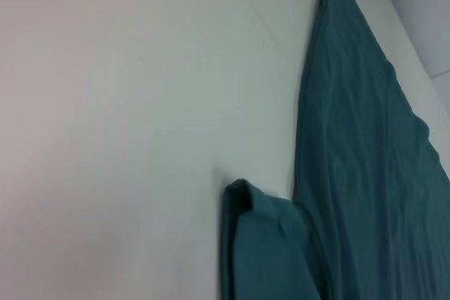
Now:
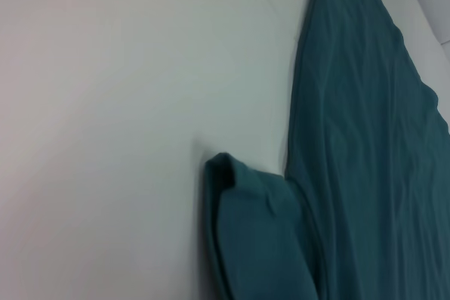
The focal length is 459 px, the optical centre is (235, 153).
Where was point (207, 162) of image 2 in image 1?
[226, 187]
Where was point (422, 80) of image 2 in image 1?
[414, 112]
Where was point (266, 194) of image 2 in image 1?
[278, 218]
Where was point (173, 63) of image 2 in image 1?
[196, 98]
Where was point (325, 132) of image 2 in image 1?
[328, 161]
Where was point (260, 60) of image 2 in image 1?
[268, 94]
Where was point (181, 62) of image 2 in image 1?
[202, 97]
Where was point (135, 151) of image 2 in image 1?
[166, 177]
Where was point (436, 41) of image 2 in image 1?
[425, 75]
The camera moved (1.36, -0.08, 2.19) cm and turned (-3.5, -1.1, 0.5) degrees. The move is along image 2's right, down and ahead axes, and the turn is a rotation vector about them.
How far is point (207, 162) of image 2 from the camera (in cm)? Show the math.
In image 1: (226, 187)
Lens distortion: small
Without the rotation = (226, 187) rotated by (3.5, 1.1, -0.5) degrees = (235, 159)
Shift in x = 235 - 207 = 28 px
Pixels from centre = 235 - 235 = 0 px
Depth = (focal length · move right - pixels from centre · move ahead) / shift = (459 · 1.36 - 0 · 2.19) / 28 = (624.24 - 0) / 28 = 624.24 / 28 = 22.3 cm
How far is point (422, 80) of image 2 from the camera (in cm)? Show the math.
In image 1: (414, 112)
Lens distortion: small
Without the rotation = (414, 112) rotated by (3.5, 1.1, -0.5) degrees = (425, 81)
Shift in x = 425 - 422 = 3 px, too small to triangulate
Depth ≈ 69.2 cm
